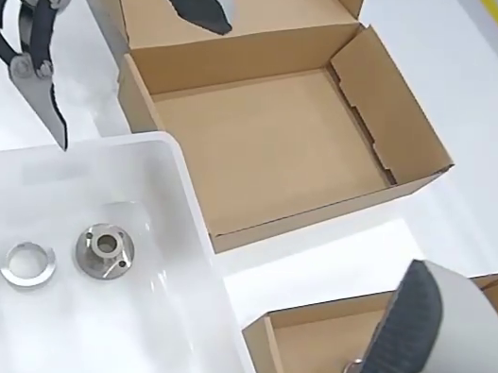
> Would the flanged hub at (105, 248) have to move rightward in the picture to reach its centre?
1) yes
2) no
1
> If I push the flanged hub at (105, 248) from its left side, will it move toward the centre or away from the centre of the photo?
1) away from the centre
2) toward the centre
2
